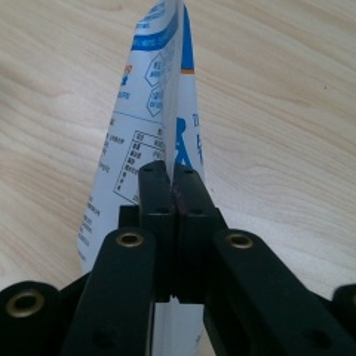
the surface at column 128, row 340 camera distance	0.05 metres
the pouch @ column 151, row 104 camera distance	0.13 metres
the surface at column 61, row 192 camera distance	0.22 metres
the surface at column 49, row 54 camera distance	0.25 metres
